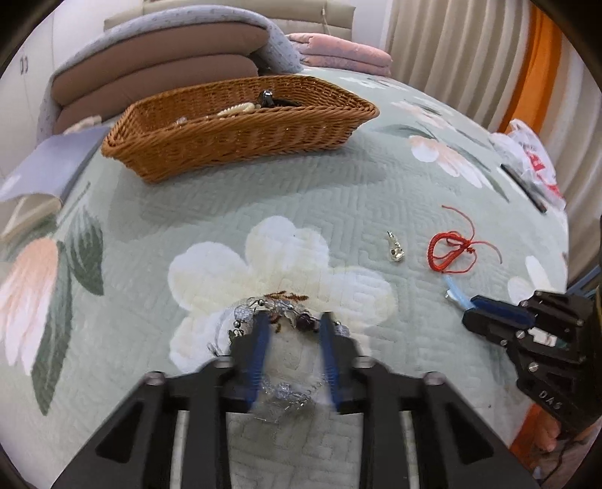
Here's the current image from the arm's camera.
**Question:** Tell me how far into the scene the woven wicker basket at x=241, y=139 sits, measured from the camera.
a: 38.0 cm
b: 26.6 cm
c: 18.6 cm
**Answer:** c: 18.6 cm

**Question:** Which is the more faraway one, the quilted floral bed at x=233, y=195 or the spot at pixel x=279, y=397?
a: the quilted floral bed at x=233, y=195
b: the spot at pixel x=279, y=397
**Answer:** a: the quilted floral bed at x=233, y=195

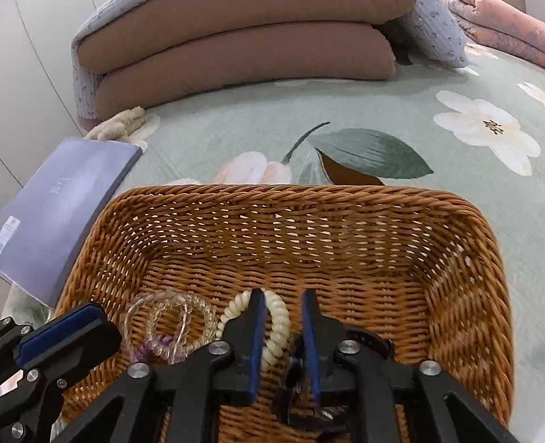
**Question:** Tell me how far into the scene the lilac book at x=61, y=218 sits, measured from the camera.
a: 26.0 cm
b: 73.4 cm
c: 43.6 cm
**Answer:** a: 26.0 cm

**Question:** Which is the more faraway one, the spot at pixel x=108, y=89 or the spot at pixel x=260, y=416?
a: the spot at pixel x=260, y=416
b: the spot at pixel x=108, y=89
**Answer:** b: the spot at pixel x=108, y=89

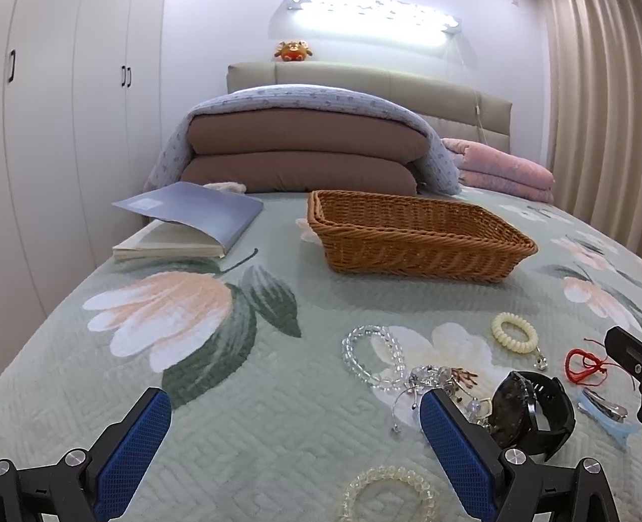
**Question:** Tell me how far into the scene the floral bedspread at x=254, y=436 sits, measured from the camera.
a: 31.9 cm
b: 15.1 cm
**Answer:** b: 15.1 cm

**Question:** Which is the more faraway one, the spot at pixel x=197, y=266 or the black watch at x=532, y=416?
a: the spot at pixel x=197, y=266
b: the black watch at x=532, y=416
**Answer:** a: the spot at pixel x=197, y=266

